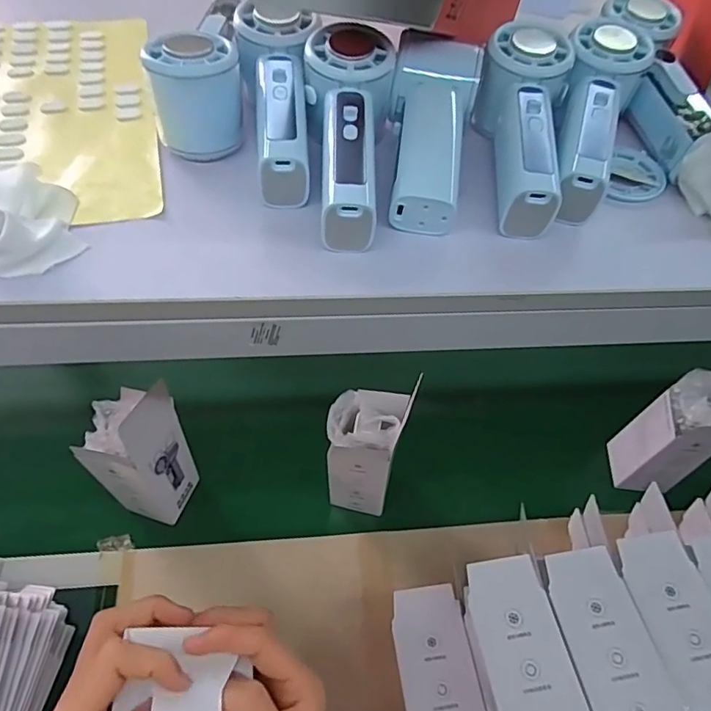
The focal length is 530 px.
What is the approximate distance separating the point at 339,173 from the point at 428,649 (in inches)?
16.91

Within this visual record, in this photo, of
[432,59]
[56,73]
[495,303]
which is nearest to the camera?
[495,303]

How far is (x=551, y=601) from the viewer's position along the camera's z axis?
45.3 cm

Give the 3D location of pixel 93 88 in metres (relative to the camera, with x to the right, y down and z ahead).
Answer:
(-0.197, -0.200, 0.402)

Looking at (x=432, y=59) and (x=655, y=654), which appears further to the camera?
(x=655, y=654)

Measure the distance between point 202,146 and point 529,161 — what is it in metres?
0.214

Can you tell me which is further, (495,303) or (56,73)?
(56,73)

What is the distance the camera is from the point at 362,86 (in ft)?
1.106

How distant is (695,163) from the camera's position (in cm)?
35.2

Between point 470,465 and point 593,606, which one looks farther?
point 470,465

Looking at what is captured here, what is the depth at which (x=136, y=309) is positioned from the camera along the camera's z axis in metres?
0.302

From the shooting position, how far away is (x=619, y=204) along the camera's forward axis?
37.0 centimetres

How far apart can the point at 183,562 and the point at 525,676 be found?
424 millimetres

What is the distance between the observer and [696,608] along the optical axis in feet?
1.486

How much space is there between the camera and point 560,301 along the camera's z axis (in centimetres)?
32.3

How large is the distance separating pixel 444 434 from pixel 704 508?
493 millimetres

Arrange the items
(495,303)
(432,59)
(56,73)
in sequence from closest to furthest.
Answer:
(495,303)
(432,59)
(56,73)

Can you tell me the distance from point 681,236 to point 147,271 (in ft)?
1.129

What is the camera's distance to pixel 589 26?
0.380 metres

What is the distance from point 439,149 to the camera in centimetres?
33.9

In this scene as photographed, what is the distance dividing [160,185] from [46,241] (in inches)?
3.13

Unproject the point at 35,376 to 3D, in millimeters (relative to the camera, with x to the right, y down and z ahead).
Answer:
(-453, 31, 740)

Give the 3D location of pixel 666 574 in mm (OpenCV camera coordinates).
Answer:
(283, 200, 472)
